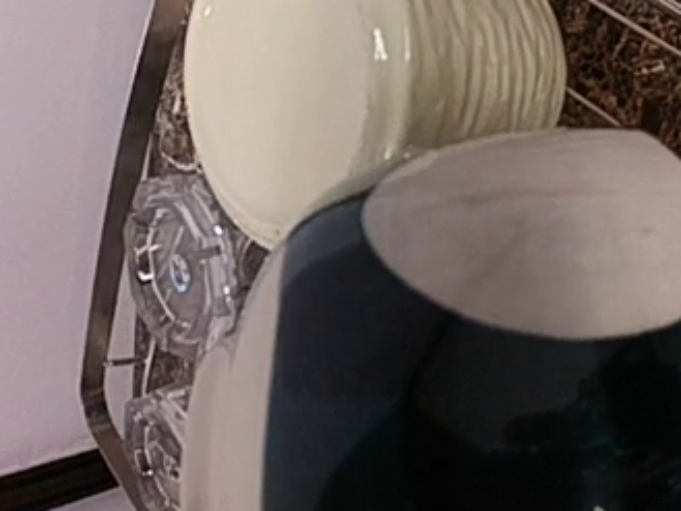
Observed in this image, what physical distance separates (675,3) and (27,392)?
21.35 inches

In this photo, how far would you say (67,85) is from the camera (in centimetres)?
45.2

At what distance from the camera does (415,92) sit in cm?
15.9

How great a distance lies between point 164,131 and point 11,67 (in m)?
0.24

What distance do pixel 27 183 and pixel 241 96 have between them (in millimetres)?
330

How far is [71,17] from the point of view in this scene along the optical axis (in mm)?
430

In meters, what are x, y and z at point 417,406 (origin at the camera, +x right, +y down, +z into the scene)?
(0.006, 0.012, 0.058)

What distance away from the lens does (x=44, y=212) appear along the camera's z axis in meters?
0.49

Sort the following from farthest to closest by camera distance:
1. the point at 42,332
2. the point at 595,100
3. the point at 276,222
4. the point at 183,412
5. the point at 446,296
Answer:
the point at 42,332 > the point at 183,412 > the point at 595,100 > the point at 276,222 > the point at 446,296

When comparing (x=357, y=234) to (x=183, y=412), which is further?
(x=183, y=412)

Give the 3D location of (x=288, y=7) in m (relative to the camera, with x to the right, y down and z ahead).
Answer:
(-0.015, -0.064, 0.178)

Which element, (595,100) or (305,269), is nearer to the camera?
(305,269)

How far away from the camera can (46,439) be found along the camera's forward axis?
585mm

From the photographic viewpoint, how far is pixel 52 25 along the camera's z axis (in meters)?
0.42

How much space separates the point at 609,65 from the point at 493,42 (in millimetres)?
74

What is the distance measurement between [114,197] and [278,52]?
11.8cm

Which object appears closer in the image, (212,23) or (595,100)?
(212,23)

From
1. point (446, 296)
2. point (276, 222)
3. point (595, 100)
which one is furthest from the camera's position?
point (595, 100)

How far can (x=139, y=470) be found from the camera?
298mm

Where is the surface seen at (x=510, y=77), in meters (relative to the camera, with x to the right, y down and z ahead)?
(0.046, -0.048, 0.184)

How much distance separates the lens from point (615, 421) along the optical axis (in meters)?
0.05

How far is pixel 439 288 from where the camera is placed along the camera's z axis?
6.3 cm
